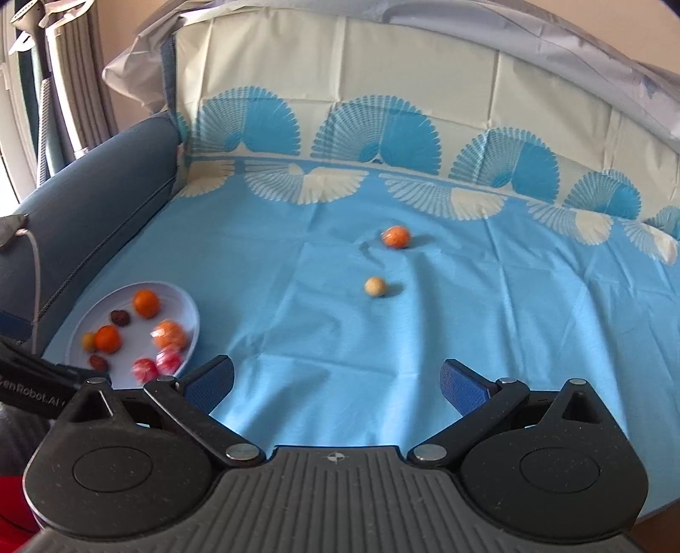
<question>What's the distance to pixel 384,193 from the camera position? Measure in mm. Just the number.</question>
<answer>604</answer>
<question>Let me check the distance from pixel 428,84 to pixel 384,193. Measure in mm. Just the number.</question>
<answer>256</answer>
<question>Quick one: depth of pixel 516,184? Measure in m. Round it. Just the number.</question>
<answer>0.62</answer>
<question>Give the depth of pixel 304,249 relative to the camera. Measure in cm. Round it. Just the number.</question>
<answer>49</answer>
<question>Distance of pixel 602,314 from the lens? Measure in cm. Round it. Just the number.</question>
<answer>38</answer>
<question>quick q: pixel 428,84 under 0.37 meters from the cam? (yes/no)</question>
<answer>no</answer>
